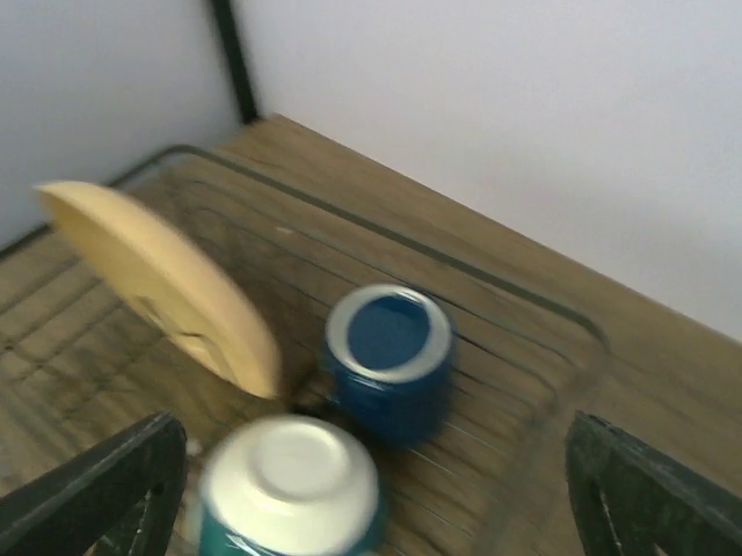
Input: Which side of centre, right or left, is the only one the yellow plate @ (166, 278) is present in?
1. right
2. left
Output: 2.
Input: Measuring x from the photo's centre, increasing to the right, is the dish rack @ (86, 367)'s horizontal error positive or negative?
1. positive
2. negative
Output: 2.
